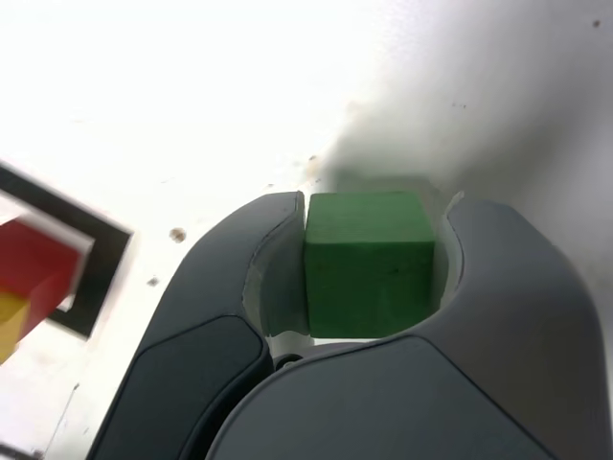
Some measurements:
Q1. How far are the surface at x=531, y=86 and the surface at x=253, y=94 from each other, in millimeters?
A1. 116

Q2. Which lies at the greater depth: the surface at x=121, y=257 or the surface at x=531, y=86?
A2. surface at x=121, y=257

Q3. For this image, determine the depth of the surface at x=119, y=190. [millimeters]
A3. 193

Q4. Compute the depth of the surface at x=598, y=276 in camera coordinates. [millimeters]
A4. 187

